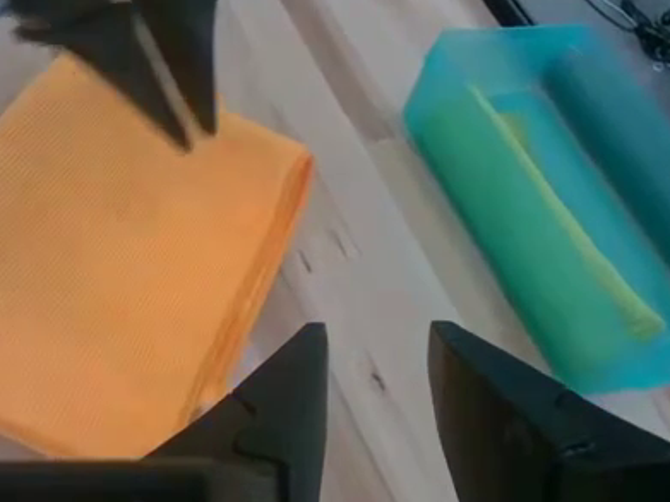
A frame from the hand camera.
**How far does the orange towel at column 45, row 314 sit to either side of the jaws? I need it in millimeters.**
left by 135 mm

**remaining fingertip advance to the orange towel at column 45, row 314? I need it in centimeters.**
12.4 cm

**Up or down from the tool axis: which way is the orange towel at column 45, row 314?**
down

